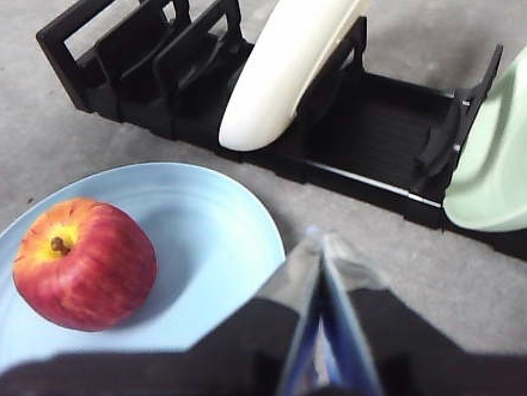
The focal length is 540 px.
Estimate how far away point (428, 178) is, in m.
0.350
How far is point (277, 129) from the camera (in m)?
0.326
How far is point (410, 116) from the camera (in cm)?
42.2
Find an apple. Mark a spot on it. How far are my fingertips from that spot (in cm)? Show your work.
Where the fingertips would meet: at (322, 247), depth ≈ 13.4 cm
Apple: at (86, 259), depth ≈ 28.2 cm
Forward = object depth − fingertip depth = 28.2 − 13.4 = 14.8 cm
Right of the fingertips ≈ -12.3 cm
Down from the fingertips ≈ 3.5 cm
Distance = √(forward² + right² + down²) = √(14.8² + (-12.3)² + 3.5²) = 19.6 cm
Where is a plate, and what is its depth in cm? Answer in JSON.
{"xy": [215, 239], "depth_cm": 35.7}
